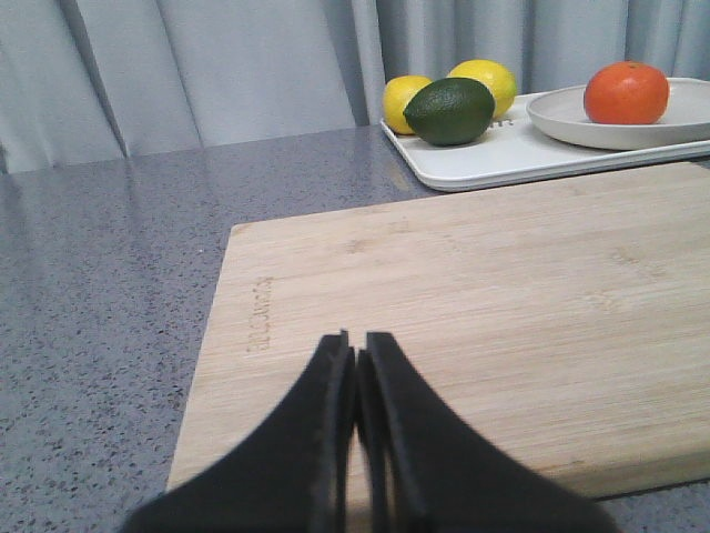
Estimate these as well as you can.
(1) What's nearer the camera in this picture, pixel (677, 458) or pixel (516, 139)? Reply in plain English.
Solution: The nearer one is pixel (677, 458).
(2) What's nearer the camera in this picture, pixel (17, 267) or pixel (82, 515)? Reply in plain English.
Solution: The nearer one is pixel (82, 515).
(3) What's nearer the camera in this picture, pixel (32, 182) or pixel (395, 324)? Reply in plain English.
Solution: The nearer one is pixel (395, 324).
(4) If you measured straight from pixel (677, 458) to pixel (516, 139) with a ruler, what would you get? Reply in plain English.
Solution: I get 0.415 metres.
(5) what is distance of pixel (107, 412) to the camera
Reply in plain English.
Solution: About 0.237 metres.
(6) how far is it pixel (17, 267) to pixel (395, 324)
Reply in plain English.
Solution: Around 0.306 metres.
